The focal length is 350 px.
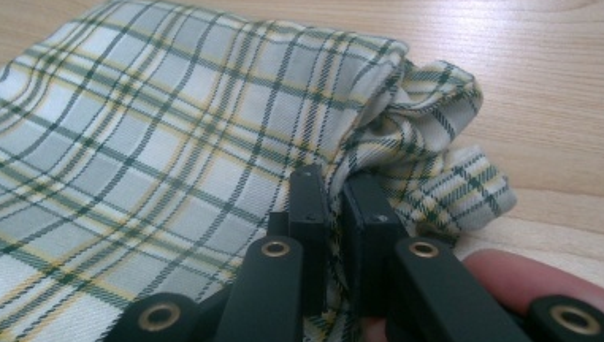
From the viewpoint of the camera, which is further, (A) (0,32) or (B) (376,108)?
(A) (0,32)

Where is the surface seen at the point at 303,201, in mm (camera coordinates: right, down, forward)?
(0, 7, 75)

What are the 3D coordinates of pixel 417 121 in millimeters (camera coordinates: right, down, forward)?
(29, -13, 87)

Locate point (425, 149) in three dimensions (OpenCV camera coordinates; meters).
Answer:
(0.031, -0.005, 0.086)

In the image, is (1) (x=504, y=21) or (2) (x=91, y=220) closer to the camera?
(2) (x=91, y=220)

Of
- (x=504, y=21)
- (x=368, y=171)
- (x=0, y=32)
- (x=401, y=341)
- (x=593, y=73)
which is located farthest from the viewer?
(x=0, y=32)

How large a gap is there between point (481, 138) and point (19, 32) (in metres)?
0.249

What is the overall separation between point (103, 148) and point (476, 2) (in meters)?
0.178

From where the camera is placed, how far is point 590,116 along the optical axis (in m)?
0.128

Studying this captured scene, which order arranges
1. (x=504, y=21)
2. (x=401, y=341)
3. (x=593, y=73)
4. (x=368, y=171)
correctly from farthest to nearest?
(x=504, y=21), (x=593, y=73), (x=368, y=171), (x=401, y=341)

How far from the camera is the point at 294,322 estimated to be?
0.048m

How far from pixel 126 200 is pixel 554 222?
0.429 feet

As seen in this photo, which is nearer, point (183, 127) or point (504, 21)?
point (183, 127)

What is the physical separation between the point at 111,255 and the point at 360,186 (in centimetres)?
6.5

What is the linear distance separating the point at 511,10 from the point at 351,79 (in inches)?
4.92

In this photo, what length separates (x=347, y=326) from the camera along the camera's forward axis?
75 millimetres

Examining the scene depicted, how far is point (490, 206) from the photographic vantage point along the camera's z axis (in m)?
0.081

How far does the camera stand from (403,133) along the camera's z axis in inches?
3.33

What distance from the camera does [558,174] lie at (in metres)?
0.117

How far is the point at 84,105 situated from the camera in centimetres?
11.6

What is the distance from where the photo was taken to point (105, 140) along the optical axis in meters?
0.107

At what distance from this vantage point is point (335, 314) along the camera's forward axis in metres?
0.076

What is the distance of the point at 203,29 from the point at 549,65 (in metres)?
0.140
